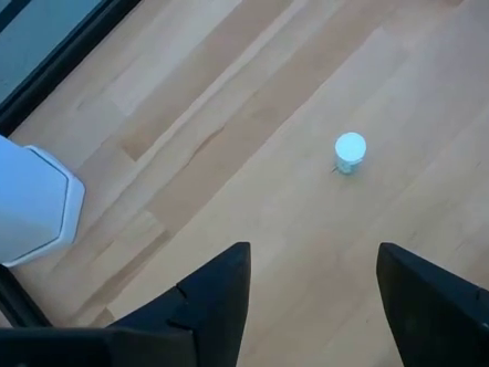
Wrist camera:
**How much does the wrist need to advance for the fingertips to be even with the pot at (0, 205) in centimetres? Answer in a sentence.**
To be level with the pot at (0, 205), the gripper must still advance 17.7 centimetres.

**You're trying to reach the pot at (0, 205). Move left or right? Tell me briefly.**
Measured against the claw, the pot at (0, 205) lies left.

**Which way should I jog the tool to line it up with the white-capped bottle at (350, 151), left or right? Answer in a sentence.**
Relative to the gripper, the white-capped bottle at (350, 151) is on the right.

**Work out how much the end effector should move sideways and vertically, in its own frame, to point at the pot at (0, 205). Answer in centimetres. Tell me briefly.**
Go 24.2 centimetres left and 4.7 centimetres down.

